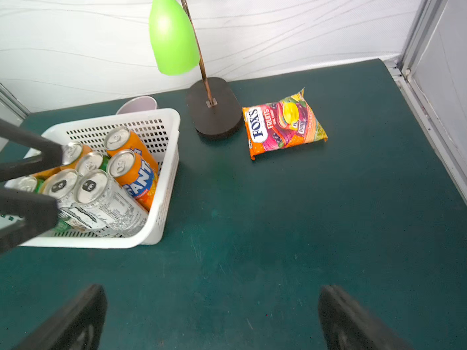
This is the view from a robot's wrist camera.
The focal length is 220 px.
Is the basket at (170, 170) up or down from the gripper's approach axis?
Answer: down
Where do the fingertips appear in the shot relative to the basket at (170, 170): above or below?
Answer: below
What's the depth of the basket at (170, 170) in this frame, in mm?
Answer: approx. 371mm
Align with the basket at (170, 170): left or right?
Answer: left
